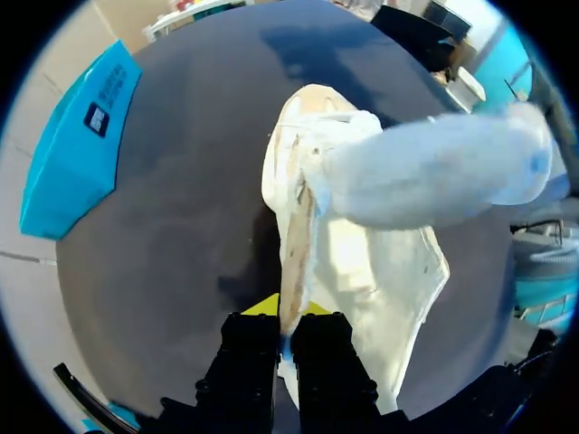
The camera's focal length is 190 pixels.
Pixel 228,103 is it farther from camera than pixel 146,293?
yes
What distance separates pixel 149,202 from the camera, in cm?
19.3 centimeters
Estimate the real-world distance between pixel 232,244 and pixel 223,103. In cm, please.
19.0 centimeters
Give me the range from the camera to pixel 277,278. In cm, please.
17.6 centimeters
